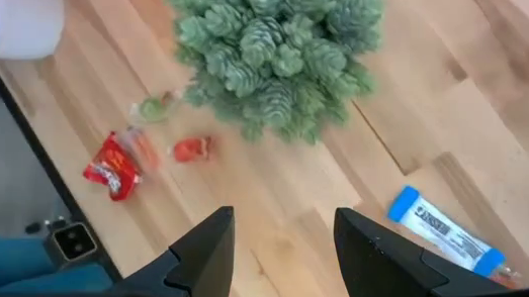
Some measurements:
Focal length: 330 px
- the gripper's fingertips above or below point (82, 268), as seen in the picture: above
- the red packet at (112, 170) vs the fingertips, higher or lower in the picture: higher
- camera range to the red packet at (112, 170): 0.39 m
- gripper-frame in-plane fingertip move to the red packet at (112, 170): left by 0.19 m and down by 0.08 m
